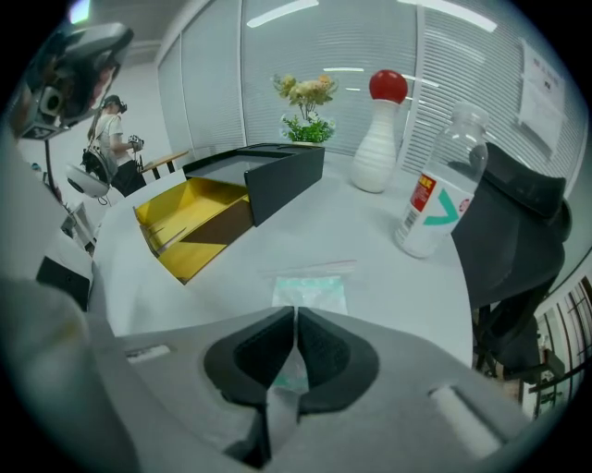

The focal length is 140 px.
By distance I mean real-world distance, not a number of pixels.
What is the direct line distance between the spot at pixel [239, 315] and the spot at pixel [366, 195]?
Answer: approximately 32.0 cm
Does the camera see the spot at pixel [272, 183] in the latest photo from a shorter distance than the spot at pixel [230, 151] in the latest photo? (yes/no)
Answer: yes
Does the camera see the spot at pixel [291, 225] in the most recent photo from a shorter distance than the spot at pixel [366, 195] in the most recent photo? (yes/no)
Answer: yes
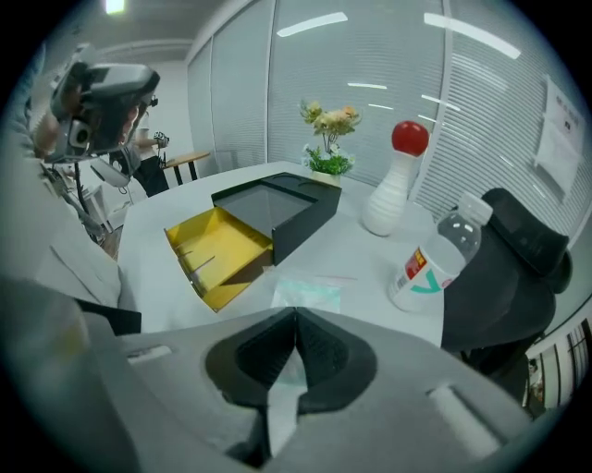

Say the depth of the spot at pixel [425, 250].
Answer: approximately 14.2 cm
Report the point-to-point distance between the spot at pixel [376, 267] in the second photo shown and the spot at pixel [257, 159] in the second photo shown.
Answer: approximately 136.4 cm
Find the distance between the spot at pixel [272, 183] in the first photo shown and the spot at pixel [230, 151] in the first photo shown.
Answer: approximately 21.3 cm
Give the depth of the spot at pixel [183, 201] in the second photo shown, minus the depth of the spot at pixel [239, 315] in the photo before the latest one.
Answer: 29.8 cm
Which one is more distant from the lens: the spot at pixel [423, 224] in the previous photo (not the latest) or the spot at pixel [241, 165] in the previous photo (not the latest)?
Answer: the spot at pixel [241, 165] in the previous photo (not the latest)
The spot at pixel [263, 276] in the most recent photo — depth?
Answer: approximately 22.3 cm
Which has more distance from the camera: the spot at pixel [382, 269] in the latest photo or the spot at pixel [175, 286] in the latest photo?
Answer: the spot at pixel [382, 269] in the latest photo
